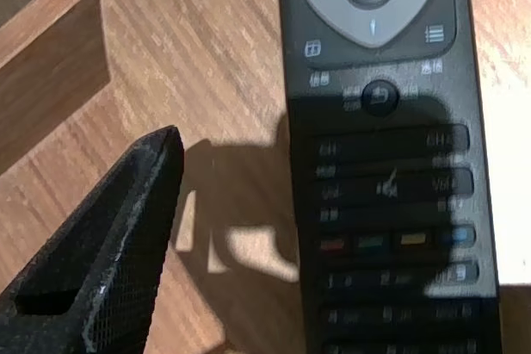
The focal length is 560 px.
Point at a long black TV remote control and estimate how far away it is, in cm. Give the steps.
Pixel: (383, 92)
Opposite edges: (291, 164), (484, 150)
Span in pixels = √((484 − 291)² + (164 − 150)²) = 194 px
True span ≈ 4.8 cm
Distance from the camera = focal length × true span / span in pixels = 560 × 4.8 / 194 = 13.9 cm
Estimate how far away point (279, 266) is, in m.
0.159
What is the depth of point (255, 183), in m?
0.162
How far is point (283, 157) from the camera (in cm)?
16.2
